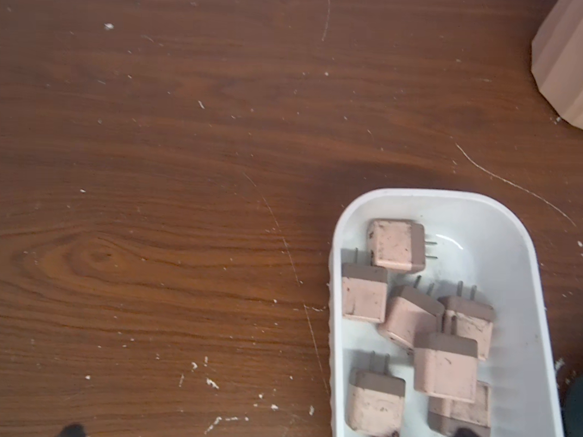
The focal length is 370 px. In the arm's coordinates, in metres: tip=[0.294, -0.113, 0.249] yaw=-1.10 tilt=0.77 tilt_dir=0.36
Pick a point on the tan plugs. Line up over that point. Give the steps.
Tan plugs: pixel (446, 364)
Going straight down, the gripper lands at: (232, 364)
Offset right in the picture ≈ 0.160 m
Offset up in the picture ≈ 0.002 m
Picture right, in the arm's axes = (cos(yaw), sin(yaw)) = (cos(-1.10), sin(-1.10)) = (0.454, -0.891)
Picture up, in the arm's axes = (-sin(yaw), cos(yaw)) = (0.891, 0.454)
Move = offset right × picture right + offset up × picture up = 0.160 × (0.454, -0.891) + 0.002 × (0.891, 0.454) = (0.074, -0.142) m
New position = tip + move = (0.294, -0.113) + (0.074, -0.142) = (0.368, -0.255) m
Length of the move = √(0.074² + (-0.142)²) = 0.160 m
Lined up to begin with (within 0.02 m)? 0.160 ≥ 0.02, so no
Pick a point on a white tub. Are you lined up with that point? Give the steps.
White tub: pixel (522, 280)
Going straight down, the gripper lands at: (232, 364)
Offset right in the picture ≈ 0.229 m
Offset up in the picture ≈ 0.061 m
Picture right, in the arm's axes = (cos(yaw), sin(yaw)) = (cos(-1.10), sin(-1.10)) = (0.454, -0.891)
Picture up, in the arm's axes = (-sin(yaw), cos(yaw)) = (0.891, 0.454)
Move = offset right × picture right + offset up × picture up = 0.229 × (0.454, -0.891) + 0.061 × (0.891, 0.454) = (0.158, -0.176) m
New position = tip + move = (0.294, -0.113) + (0.158, -0.176) = (0.452, -0.289) m
Length of the move = √(0.158² + (-0.176)²) = 0.237 m
Lined up (within 0.02 m)? 0.237 ≥ 0.02, so no
